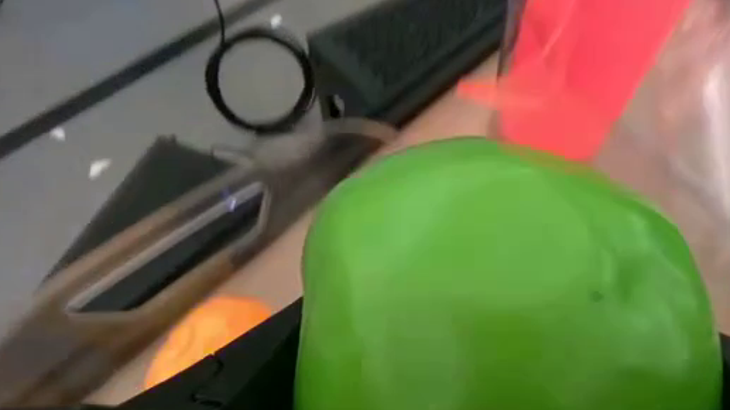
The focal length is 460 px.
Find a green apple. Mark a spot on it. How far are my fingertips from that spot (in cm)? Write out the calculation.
Where the fingertips would meet: pixel (475, 314), depth ≈ 11.0 cm
Green apple: pixel (509, 362), depth ≈ 5.6 cm
Forward = object depth − fingertip depth = 5.6 − 11.0 = -5.4 cm
Right of the fingertips ≈ -0.1 cm
Down from the fingertips ≈ -0.3 cm
Straight-line distance = √(forward² + right² + down²) = √((-5.4)² + (-0.1)² + (-0.3)²) = 5.4 cm
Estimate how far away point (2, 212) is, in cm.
103.6
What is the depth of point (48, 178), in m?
1.083
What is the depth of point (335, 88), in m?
0.302
